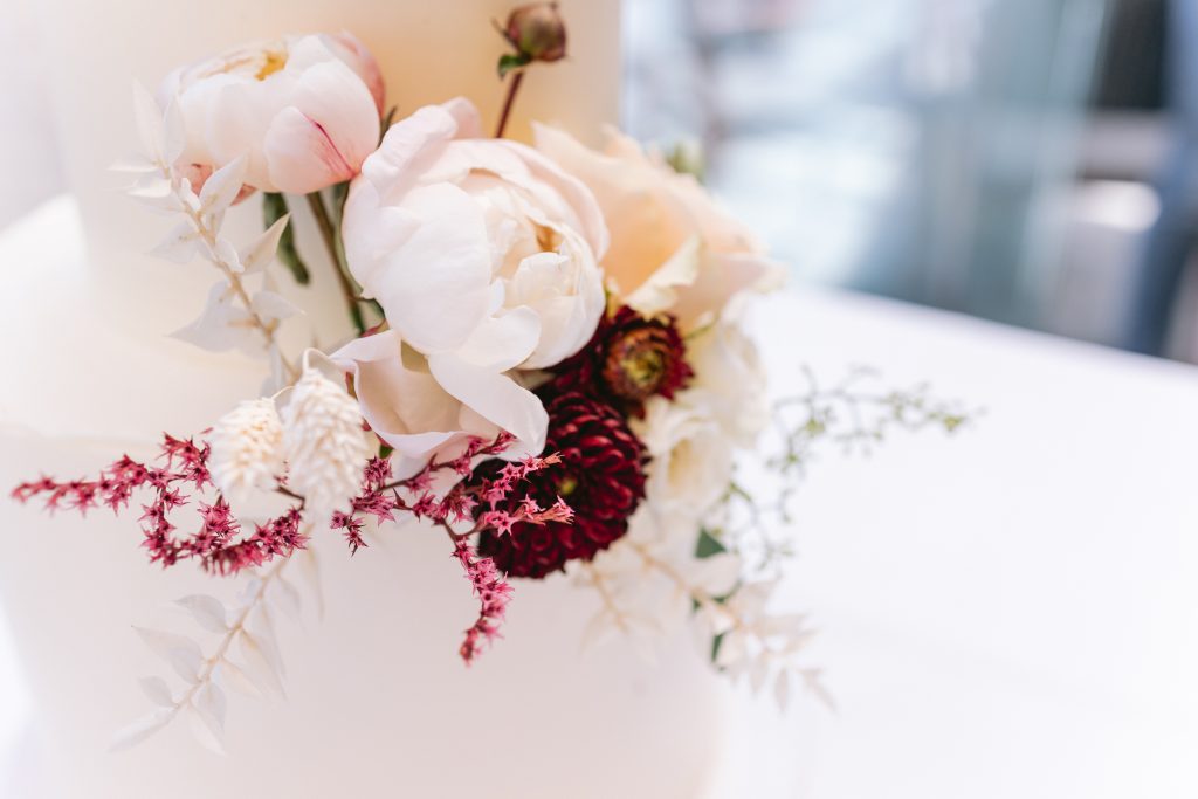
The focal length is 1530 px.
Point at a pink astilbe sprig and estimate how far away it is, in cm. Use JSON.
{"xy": [290, 535], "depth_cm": 41.1}
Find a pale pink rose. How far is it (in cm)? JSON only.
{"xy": [476, 262], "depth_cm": 42.2}
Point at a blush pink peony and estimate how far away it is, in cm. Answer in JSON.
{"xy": [281, 110], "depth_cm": 44.4}
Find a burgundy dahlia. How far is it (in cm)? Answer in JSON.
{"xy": [580, 483], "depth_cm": 47.6}
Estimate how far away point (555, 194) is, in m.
0.469
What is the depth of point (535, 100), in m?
0.555
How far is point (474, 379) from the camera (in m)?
0.431
